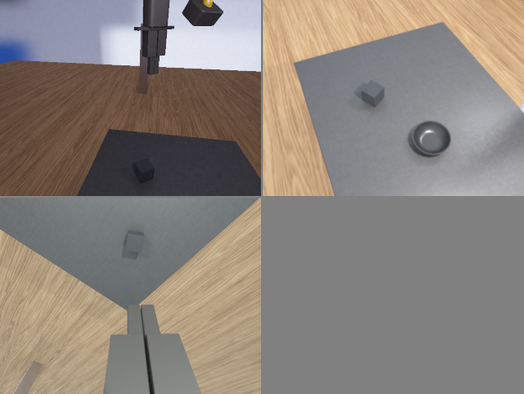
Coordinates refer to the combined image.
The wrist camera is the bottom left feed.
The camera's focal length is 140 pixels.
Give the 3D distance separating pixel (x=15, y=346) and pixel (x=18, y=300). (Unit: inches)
34.1 inches
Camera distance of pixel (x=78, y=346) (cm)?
187.5 centimetres
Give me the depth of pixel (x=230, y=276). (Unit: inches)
49.2 inches
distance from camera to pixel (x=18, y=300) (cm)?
143.9 centimetres
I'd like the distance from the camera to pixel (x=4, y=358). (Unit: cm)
205.9 centimetres
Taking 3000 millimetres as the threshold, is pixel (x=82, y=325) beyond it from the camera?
no
